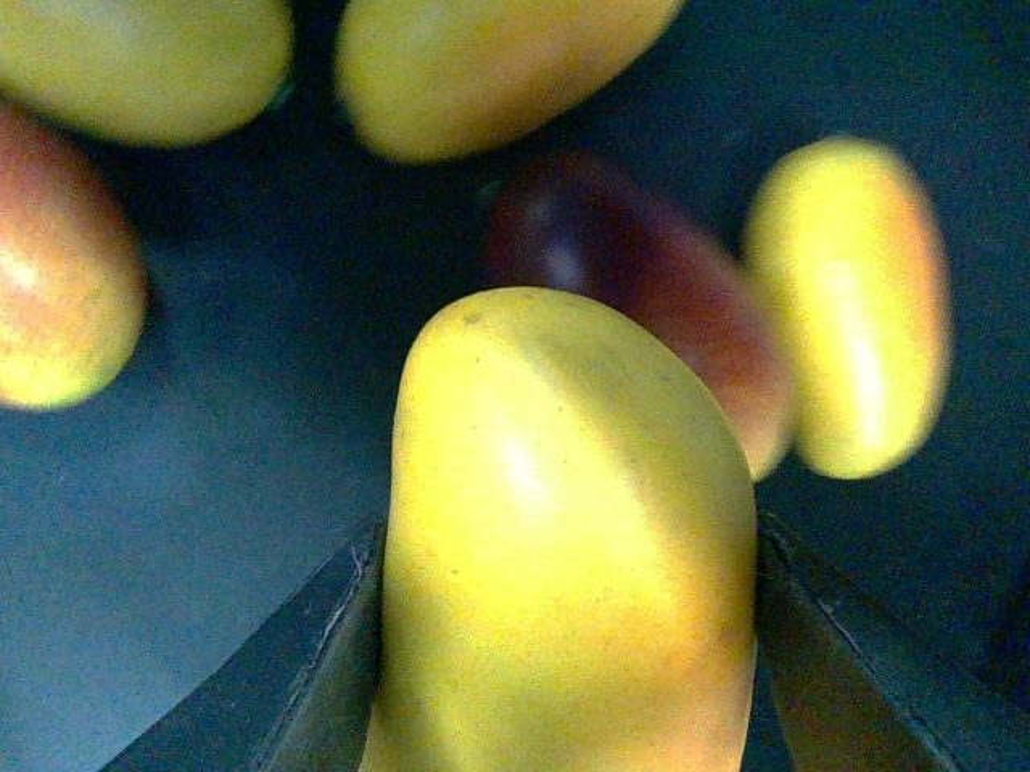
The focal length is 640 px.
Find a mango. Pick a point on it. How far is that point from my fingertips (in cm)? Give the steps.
Where the fingertips would meet: pixel (565, 537), depth ~ 10.0 cm
Mango: pixel (570, 570), depth ~ 7.5 cm
Ahead = object depth - fingertip depth = 7.5 - 10.0 = -2.5 cm
Right of the fingertips ~ -0.1 cm
Down from the fingertips ~ -0.2 cm
Distance = sqrt(ahead**2 + right**2 + down**2) = sqrt((-2.5)**2 + (-0.1)**2 + (-0.2)**2) = 2.5 cm
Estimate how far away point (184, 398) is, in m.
0.178
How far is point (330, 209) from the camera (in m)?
0.197
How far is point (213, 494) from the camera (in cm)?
18.1
